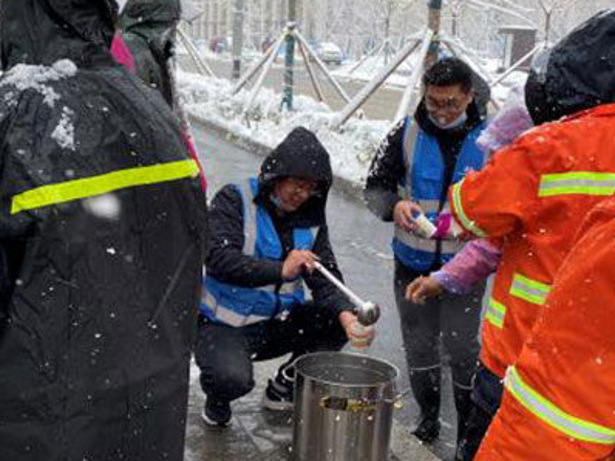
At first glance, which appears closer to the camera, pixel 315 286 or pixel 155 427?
pixel 155 427

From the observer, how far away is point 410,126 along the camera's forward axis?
4652mm

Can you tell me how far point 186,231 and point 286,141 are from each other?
2.10 metres

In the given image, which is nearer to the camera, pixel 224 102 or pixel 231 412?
pixel 231 412

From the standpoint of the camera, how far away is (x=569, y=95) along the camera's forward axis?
2730 millimetres

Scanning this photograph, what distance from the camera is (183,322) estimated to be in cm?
213

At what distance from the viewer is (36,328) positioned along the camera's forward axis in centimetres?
183

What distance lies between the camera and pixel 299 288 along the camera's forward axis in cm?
451

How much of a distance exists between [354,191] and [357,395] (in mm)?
9176

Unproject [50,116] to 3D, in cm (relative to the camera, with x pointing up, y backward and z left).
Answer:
(23, -186, 53)

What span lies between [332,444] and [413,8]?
44.3 m

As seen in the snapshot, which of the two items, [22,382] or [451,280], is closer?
[22,382]

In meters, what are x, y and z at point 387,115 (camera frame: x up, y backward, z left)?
(2.78, -22.58, -1.90)

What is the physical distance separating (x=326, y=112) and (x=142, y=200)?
1905cm

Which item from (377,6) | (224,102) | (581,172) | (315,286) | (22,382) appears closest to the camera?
(22,382)

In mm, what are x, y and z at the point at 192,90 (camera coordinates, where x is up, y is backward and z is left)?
(4355, -28587, 3623)

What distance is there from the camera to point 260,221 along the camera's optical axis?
429cm

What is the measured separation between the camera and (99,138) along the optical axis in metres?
1.90

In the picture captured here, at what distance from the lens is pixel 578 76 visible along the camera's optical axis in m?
2.70

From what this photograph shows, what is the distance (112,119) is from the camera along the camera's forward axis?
1945 millimetres

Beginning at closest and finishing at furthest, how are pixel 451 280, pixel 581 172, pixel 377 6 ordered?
pixel 581 172
pixel 451 280
pixel 377 6

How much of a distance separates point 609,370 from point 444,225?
2.94 meters

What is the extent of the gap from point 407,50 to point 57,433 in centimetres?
1418
